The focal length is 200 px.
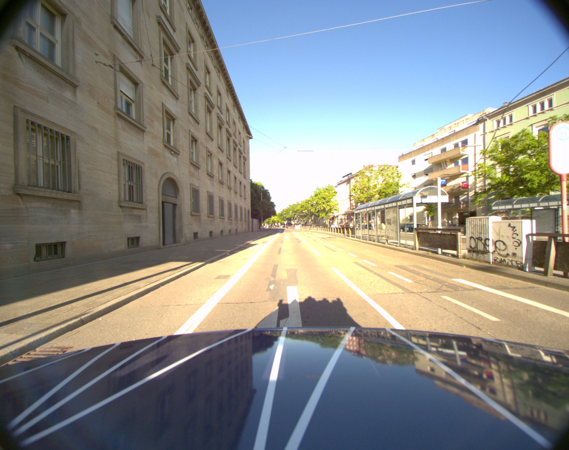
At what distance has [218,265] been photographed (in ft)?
29.0

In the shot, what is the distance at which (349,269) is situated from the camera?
7.24 meters

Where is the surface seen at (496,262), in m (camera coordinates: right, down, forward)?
(6.23, 1.03, 5.91)

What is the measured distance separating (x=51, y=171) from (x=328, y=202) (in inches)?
2445

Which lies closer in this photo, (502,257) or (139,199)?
(502,257)

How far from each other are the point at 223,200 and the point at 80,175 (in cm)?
1611

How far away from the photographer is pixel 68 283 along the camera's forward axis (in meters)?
5.53

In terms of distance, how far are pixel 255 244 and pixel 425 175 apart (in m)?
36.7

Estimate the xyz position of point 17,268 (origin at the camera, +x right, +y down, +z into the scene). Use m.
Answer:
(-7.40, 1.13, 5.52)

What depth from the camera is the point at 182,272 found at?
706 cm

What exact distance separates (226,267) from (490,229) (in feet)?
29.7

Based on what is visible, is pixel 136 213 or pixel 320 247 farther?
pixel 320 247

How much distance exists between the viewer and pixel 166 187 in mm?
12738

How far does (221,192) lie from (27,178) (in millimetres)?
17049

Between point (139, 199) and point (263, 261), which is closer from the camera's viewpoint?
point (263, 261)

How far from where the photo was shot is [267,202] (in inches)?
2374

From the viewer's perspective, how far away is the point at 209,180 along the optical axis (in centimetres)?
1932

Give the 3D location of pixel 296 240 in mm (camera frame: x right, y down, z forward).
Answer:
(1054, 1327, 20343)

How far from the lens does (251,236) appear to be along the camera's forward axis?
27865 mm

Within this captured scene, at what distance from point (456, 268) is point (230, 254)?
10.4 metres

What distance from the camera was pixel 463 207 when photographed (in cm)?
2983

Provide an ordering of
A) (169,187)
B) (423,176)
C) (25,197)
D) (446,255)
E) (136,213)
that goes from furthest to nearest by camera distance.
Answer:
(423,176)
(169,187)
(136,213)
(446,255)
(25,197)

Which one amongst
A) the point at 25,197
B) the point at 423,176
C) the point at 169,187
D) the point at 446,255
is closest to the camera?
the point at 25,197
